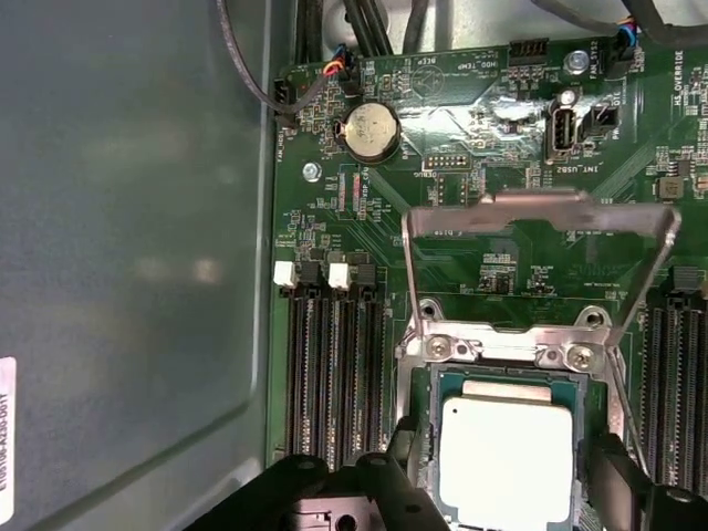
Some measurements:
Q1. Relative to the camera, is the surface at (336, 137) farther off than the surface at (643, 283)? Return JSON.
A1. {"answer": true}

Q2. Tell me the distance between the surface at (138, 273) and the socket near (420, 393). Measure in cm. Return JSON.
A2. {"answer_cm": 10.2}

Q3. I'm checking: the socket near (420, 393) further than 12 centimetres from the camera? Return JSON.
A3. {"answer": true}

